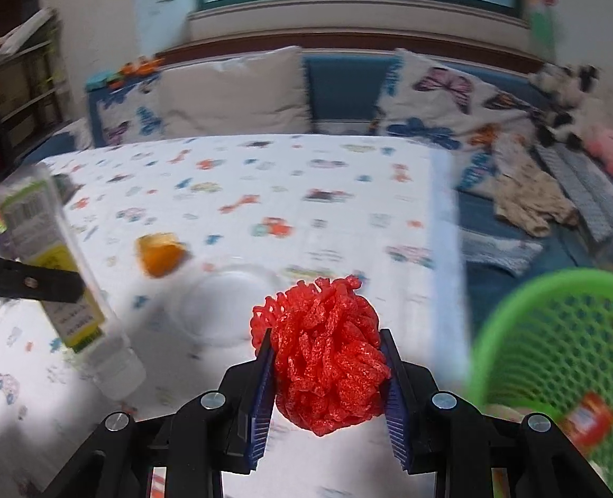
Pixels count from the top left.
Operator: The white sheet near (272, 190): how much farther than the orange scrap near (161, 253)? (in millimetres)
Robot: By about 109 millimetres.
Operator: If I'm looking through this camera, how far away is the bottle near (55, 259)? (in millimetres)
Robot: Estimated at 152 millimetres.
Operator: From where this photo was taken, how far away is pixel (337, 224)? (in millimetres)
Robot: Somewhere near 358 millimetres.
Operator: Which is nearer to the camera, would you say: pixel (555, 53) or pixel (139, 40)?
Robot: It looks like pixel (555, 53) is nearer.
